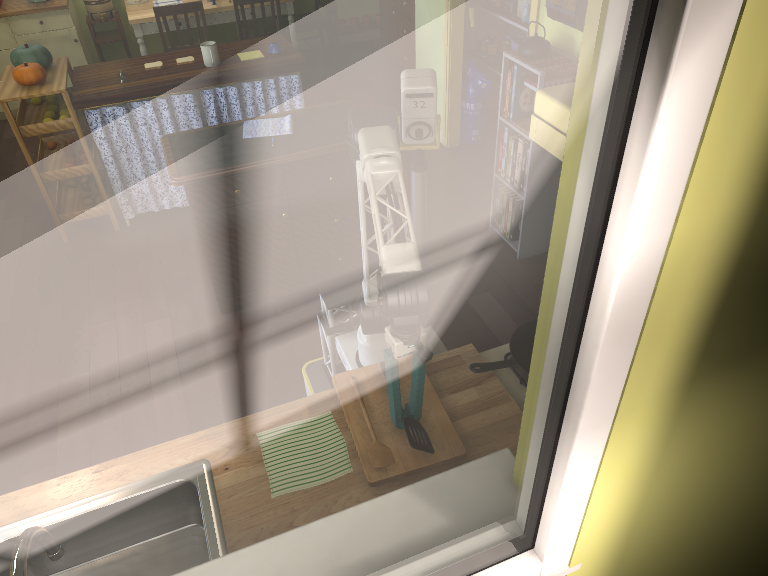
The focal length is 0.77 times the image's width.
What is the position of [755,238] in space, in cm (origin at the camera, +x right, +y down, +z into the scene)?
(34.7, -4.6, 55.9)

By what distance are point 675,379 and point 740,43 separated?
0.376 m

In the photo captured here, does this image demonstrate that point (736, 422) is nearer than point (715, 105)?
No

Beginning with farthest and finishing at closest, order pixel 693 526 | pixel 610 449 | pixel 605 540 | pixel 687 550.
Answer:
1. pixel 687 550
2. pixel 693 526
3. pixel 605 540
4. pixel 610 449

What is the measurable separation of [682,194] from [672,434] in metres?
0.385

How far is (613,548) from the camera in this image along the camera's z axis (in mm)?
903

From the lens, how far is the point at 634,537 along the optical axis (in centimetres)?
90.9

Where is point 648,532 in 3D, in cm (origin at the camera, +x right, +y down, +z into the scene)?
(40.6, 37.6, 91.9)

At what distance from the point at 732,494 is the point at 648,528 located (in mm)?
171

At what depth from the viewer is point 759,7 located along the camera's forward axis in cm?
40.0

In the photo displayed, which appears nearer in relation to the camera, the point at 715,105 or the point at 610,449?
the point at 715,105

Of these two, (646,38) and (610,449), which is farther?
(610,449)

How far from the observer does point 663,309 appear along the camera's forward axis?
0.571 metres

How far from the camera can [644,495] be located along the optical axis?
0.826 metres

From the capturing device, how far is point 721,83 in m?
0.427

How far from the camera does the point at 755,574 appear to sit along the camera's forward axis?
134.6 centimetres

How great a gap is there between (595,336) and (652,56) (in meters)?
0.258

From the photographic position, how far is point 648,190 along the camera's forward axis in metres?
0.464

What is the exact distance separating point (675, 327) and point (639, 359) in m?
0.047

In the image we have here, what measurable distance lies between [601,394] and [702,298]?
0.137 m

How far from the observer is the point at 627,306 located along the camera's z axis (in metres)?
0.545

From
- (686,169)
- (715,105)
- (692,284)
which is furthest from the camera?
(692,284)

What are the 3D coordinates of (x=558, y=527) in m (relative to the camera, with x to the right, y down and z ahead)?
(0.227, 0.312, 0.780)
